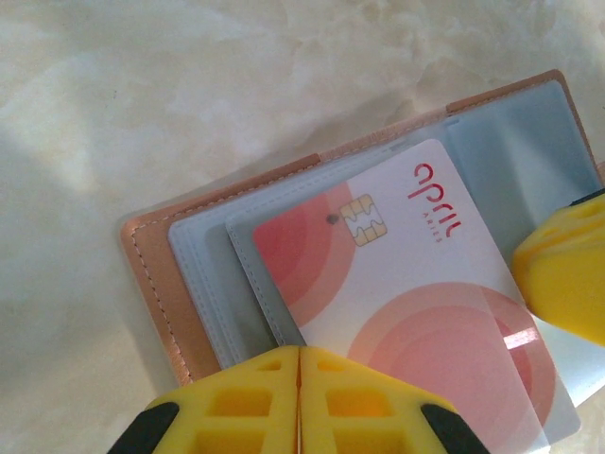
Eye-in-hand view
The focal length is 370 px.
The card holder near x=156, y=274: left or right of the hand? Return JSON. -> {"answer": "left"}
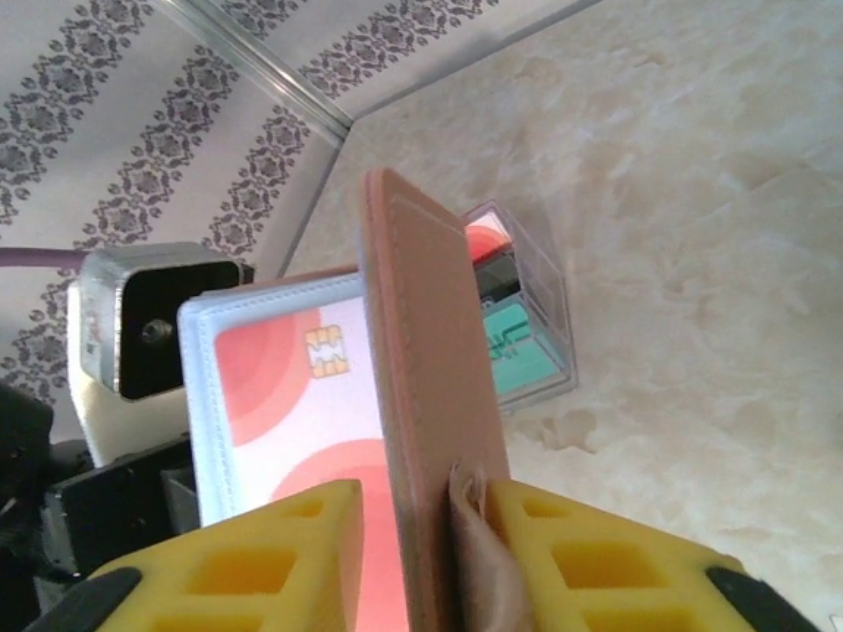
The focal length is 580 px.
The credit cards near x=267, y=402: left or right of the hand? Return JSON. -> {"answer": "left"}
